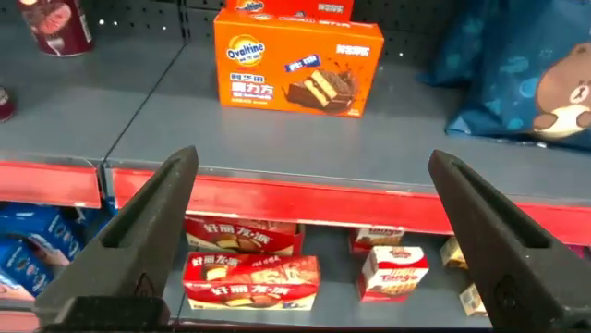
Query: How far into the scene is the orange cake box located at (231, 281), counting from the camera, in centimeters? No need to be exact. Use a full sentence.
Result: The camera is separated from the orange cake box located at (231, 281) by 52 cm.
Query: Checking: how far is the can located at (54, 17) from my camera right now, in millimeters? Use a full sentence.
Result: The estimated depth of the can located at (54, 17) from the camera is 388 mm.
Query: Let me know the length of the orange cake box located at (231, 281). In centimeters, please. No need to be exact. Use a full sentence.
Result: Tip to tip, the orange cake box located at (231, 281) measures about 23 cm.
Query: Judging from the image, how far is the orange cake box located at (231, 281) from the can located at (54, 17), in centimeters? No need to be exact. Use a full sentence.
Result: The Euclidean distance from the orange cake box located at (231, 281) to the can located at (54, 17) measures 46 cm.
